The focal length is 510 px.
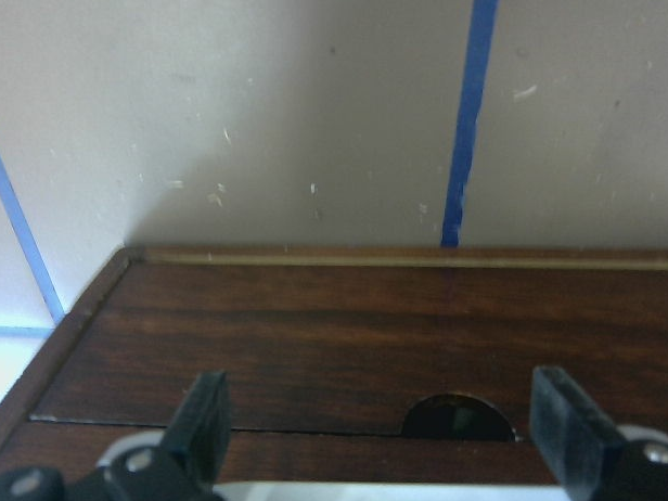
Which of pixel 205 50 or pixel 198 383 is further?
pixel 205 50

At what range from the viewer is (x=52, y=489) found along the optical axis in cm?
9.3

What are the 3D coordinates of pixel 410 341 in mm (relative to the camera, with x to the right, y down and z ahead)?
(33, 39, 220)

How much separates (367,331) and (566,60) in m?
0.144

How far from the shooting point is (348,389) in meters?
0.199

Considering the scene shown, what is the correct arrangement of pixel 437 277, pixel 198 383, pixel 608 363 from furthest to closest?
pixel 437 277 > pixel 608 363 > pixel 198 383

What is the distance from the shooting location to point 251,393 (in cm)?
19.9

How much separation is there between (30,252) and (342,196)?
7.35 inches

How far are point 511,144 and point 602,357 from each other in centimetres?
10.2

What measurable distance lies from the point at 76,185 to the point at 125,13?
0.096 metres

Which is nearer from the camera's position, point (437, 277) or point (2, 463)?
point (2, 463)

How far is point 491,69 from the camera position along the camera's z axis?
0.713 ft

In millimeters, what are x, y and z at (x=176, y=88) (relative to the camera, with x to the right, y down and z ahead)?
(-72, -74, 234)

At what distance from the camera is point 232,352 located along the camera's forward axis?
216mm

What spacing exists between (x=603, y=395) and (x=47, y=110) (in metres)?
0.277

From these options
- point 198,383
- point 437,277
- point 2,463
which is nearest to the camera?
point 198,383

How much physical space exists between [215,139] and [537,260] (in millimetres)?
173

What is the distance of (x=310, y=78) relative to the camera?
8.91 inches

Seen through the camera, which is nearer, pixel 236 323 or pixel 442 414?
pixel 442 414

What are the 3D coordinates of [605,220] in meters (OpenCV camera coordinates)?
(0.138, -0.015, 0.254)

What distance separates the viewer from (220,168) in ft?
0.838

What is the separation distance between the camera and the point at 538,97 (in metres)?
0.222

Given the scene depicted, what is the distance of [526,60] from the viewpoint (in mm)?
214
